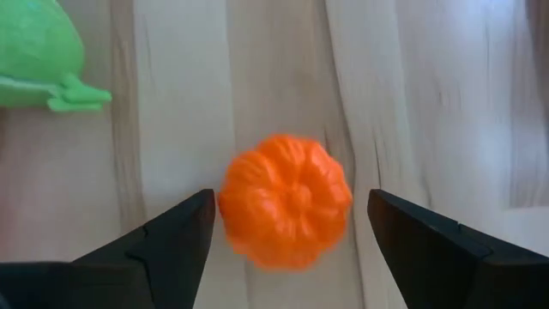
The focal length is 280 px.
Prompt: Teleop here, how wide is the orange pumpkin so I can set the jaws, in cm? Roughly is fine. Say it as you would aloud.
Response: five centimetres

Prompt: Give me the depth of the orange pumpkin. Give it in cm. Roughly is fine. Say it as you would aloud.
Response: eleven centimetres

